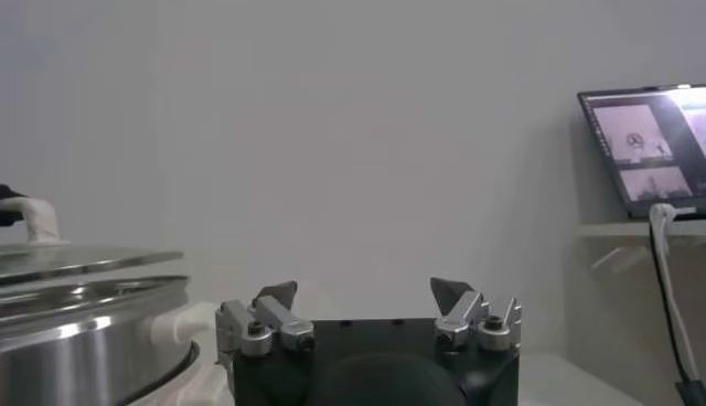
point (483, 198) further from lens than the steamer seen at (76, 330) Yep
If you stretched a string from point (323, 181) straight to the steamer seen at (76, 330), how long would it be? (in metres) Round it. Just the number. 0.47
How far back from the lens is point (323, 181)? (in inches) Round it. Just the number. 26
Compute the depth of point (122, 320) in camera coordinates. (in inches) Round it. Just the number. 10
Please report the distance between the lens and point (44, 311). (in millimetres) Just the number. 225
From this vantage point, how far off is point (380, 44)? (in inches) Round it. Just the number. 28
